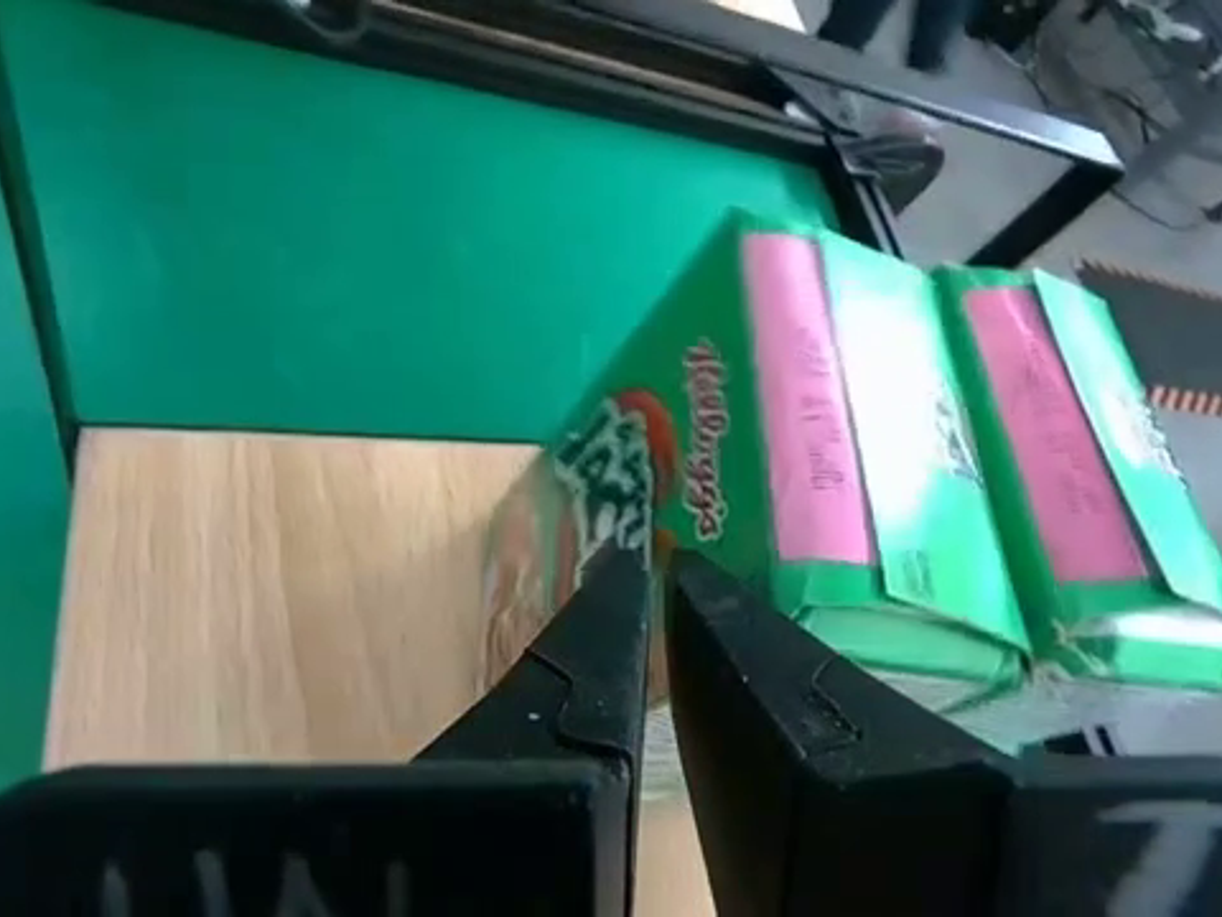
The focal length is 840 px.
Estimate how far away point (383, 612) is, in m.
0.20
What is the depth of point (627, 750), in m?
0.06
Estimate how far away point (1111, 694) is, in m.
0.12
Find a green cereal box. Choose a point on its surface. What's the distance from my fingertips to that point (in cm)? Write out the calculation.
Where the fingertips would meet: pixel (671, 601), depth: about 10.9 cm
Green cereal box: pixel (1136, 615), depth: about 11.4 cm
Ahead = object depth - fingertip depth = 11.4 - 10.9 = 0.5 cm
Right of the fingertips: about 6.5 cm
Down from the fingertips: about 0.3 cm
Total distance = sqrt(ahead^2 + right^2 + down^2) = sqrt(0.5^2 + 6.5^2 + 0.3^2) = 6.5 cm
